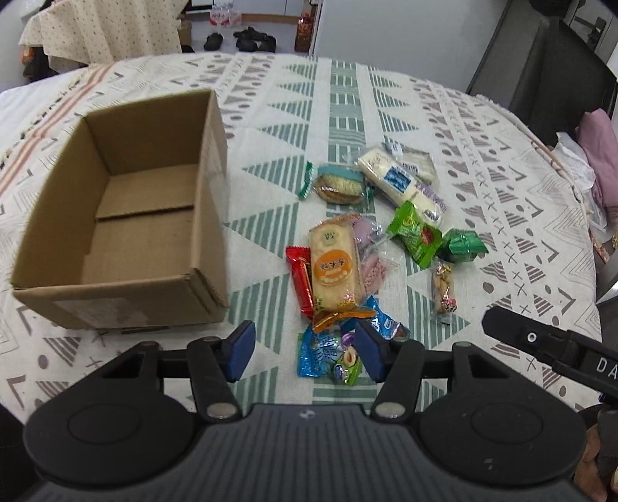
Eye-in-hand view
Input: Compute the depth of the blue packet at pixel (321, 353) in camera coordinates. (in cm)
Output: 20 centimetres
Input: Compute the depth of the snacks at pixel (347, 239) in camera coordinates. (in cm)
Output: 23 centimetres
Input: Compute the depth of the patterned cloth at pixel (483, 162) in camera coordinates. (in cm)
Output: 39 centimetres
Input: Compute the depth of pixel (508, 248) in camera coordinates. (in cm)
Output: 31 centimetres
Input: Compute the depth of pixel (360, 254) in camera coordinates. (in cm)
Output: 25 centimetres
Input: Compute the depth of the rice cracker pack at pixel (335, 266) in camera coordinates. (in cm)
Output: 22 centimetres
